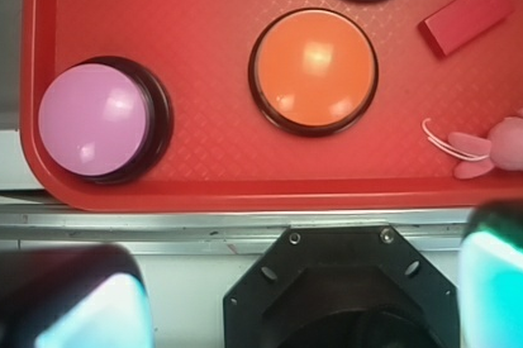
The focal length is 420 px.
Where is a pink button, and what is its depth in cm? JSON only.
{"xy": [93, 115], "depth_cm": 24.9}
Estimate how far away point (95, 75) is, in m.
0.251
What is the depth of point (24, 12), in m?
0.271
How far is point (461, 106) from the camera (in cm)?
28.8
